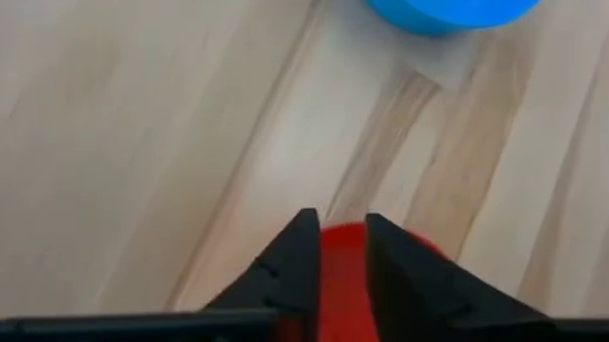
Of pixel x=594, y=83 and pixel x=316, y=204, the shallower in depth is pixel x=316, y=204.
Taking depth into account, pixel x=336, y=314 and pixel x=325, y=341 are 1.5 centimetres apart.
The actual distance between pixel x=594, y=83 and pixel x=483, y=97 is close to 8.4 centimetres.
As for pixel x=483, y=97 and pixel x=134, y=175, the farther away is pixel x=483, y=97.
Pixel x=325, y=341 has a depth from the camera of 22.9 centimetres.
The depth of pixel x=336, y=314 is 23.1 centimetres.
Pixel x=170, y=214 is at a depth of 21.4 centimetres.
Taking depth into account, pixel x=316, y=204 and pixel x=170, y=214 are 7.7 centimetres apart.
